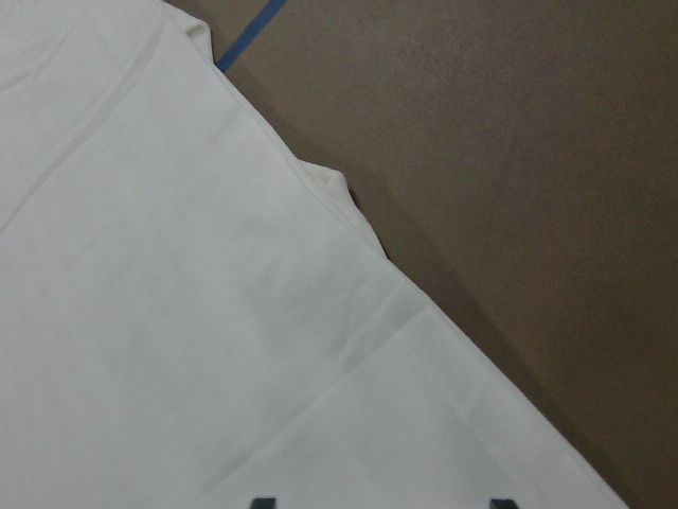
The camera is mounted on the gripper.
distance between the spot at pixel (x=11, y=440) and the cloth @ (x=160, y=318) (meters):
0.132
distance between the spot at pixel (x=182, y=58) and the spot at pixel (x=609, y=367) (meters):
0.269
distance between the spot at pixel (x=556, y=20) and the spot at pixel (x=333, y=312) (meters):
0.151
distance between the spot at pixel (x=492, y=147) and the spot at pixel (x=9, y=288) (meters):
0.311
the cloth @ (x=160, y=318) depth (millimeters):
256
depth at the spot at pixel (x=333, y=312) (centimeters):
21.3
